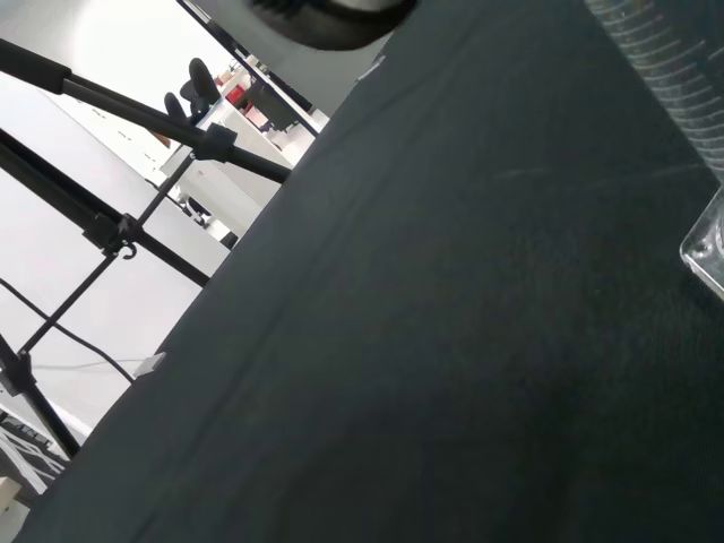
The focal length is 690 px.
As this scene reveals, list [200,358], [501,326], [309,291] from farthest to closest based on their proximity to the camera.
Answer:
[200,358], [309,291], [501,326]

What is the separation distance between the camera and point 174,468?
37.1 cm

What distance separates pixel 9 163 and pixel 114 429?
0.425 meters

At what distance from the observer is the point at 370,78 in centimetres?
78.1

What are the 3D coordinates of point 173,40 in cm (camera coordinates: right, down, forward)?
(-177.4, -215.9, 645.4)

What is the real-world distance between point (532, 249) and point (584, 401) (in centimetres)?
8.4

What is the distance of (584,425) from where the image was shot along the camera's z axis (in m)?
0.173

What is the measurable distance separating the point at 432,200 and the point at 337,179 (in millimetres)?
210

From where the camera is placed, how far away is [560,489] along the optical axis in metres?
0.164

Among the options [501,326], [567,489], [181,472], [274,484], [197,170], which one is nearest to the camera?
[567,489]

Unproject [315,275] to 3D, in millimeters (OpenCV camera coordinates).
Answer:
(-31, 2, 425)

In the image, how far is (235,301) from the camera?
1.733 ft

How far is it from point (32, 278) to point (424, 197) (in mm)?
2271

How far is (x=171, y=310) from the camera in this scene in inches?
105.63

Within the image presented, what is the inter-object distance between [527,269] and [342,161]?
0.369 m

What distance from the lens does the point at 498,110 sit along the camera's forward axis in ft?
1.261

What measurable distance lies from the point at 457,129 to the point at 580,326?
23.8cm

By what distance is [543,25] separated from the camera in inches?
16.98

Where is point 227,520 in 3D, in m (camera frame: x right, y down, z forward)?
(-0.056, 0.101, 0.282)

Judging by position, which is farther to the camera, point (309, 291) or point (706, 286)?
point (309, 291)

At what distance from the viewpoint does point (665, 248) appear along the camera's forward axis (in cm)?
19.6

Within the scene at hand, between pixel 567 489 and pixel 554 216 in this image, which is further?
pixel 554 216

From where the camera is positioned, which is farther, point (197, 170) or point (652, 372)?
point (197, 170)
